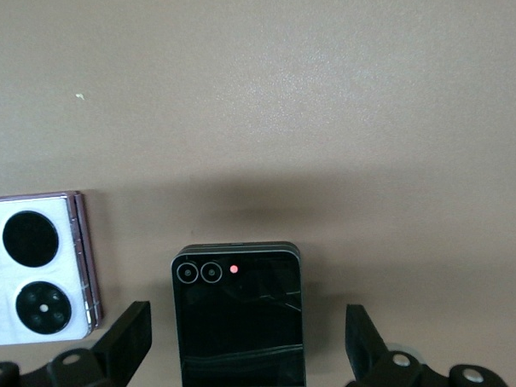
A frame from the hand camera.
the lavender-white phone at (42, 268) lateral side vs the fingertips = left
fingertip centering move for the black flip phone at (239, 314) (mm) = left by 7, down by 9
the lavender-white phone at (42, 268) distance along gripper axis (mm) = 19
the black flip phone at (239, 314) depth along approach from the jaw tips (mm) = 15
